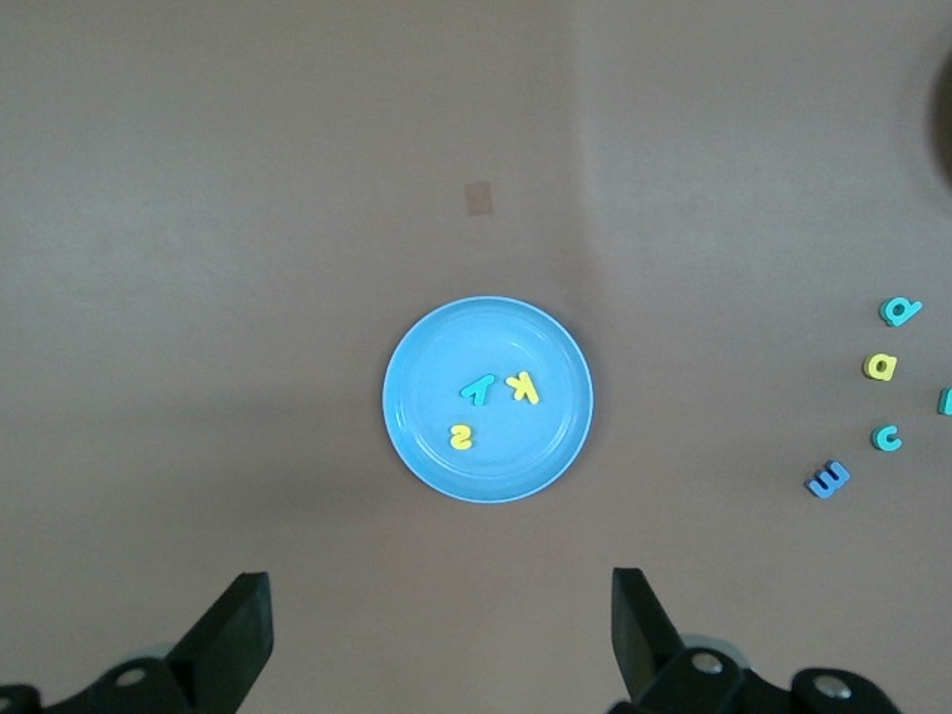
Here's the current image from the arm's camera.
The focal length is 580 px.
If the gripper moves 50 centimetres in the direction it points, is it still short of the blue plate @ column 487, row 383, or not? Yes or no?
No.
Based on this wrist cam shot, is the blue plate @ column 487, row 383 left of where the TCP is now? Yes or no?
No.
